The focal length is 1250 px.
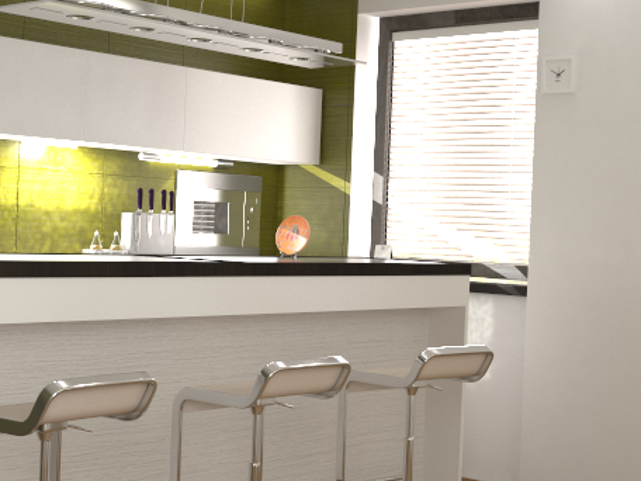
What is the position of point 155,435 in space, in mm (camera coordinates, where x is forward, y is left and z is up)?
(4595, 610, -718)

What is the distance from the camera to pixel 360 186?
279 inches

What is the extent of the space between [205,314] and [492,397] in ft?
7.76

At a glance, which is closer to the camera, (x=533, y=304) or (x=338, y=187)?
(x=533, y=304)

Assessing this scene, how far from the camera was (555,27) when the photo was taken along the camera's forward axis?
6057 mm

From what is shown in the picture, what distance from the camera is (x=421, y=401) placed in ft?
19.2

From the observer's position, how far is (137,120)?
20.1ft

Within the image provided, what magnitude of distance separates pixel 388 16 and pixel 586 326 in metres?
2.21

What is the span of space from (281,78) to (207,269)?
10.2 ft

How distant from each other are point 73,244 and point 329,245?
60.9 inches

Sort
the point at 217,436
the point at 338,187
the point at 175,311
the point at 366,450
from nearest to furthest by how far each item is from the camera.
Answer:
1. the point at 175,311
2. the point at 217,436
3. the point at 366,450
4. the point at 338,187

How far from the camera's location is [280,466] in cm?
512

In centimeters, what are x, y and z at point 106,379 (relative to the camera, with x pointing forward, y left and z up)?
(333, 57, -37)

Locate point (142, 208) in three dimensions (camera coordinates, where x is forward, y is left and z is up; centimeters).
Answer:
(661, 94, 17)

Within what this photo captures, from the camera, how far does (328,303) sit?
4.99 m

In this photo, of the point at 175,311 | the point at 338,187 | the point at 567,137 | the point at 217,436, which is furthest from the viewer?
the point at 338,187

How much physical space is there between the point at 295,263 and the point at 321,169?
7.89ft

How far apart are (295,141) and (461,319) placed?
5.76ft

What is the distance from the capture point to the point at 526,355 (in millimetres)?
6130

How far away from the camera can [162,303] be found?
4327mm

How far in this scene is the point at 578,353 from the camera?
5944mm

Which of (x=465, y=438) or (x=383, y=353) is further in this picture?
(x=465, y=438)
